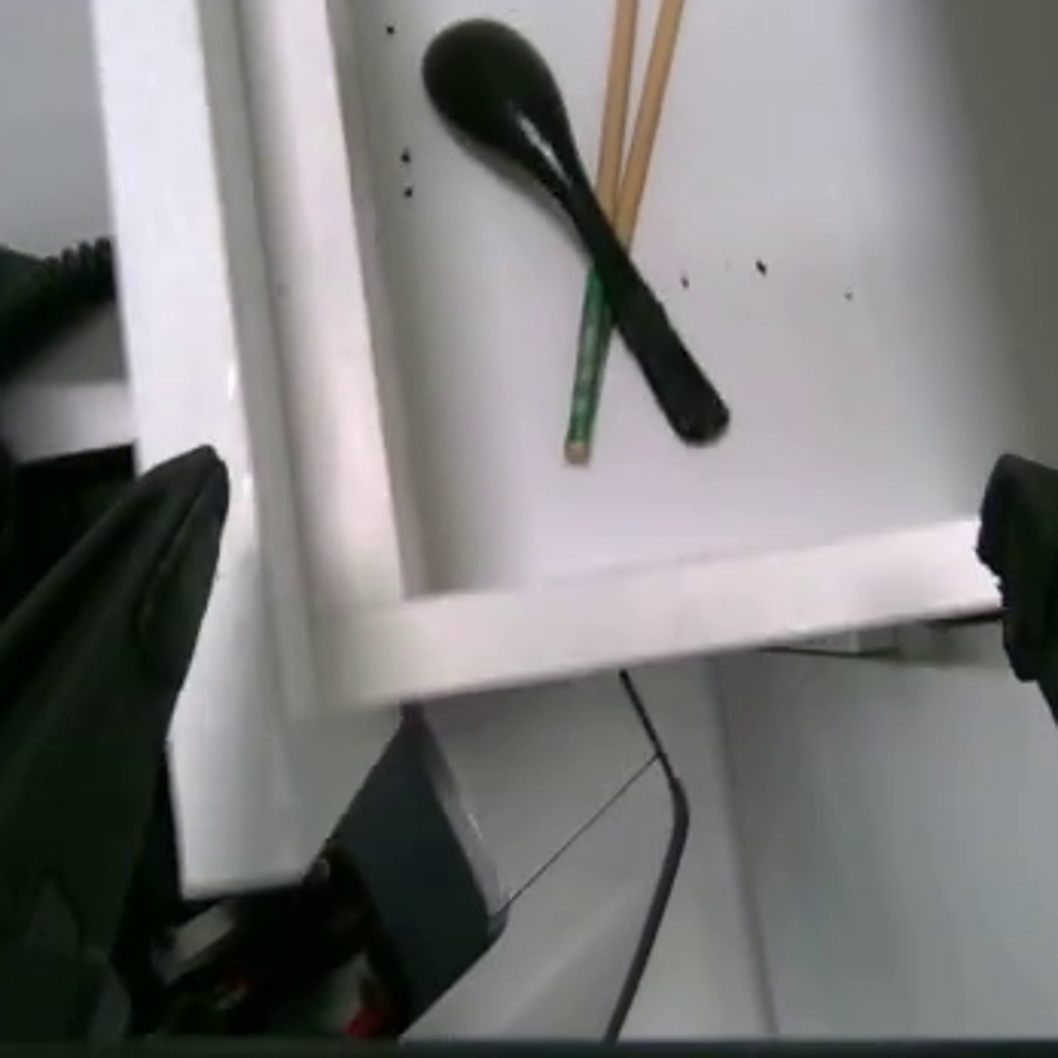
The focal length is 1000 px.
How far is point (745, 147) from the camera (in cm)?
34.1
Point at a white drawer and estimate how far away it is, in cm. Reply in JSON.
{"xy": [968, 221], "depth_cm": 34.0}
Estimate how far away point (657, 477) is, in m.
0.330
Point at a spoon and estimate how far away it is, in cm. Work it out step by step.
Pixel: (489, 77)
Edges: (448, 28), (722, 398)
Size in the image = √((722 − 448)² + (398 − 28)²) = 460 px
Actual size ≈ 15.3 cm
Depth = focal length × actual size ÷ size in the image = 1000 × 15.3 ÷ 460 = 33.3 cm
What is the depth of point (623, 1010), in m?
0.459
